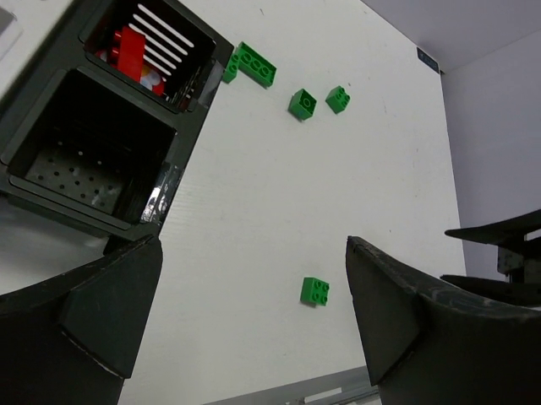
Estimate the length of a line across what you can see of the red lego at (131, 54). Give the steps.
Physical span ≈ 2.5 cm
Endpoints: (111, 51), (143, 56)
Span in the image = √((143 - 111)² + (56 - 51)²) = 32 px
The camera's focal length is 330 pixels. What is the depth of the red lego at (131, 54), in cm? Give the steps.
Distance from the camera = focal length · physical span / span in the image = 330 · 2.5 / 32 = 25.8 cm
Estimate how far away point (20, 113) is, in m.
0.184
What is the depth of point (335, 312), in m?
0.489
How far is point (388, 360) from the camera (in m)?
0.097
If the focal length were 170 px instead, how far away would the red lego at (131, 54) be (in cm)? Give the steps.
Distance from the camera = focal length · physical span / span in the image = 170 · 2.5 / 32 = 13.3 cm
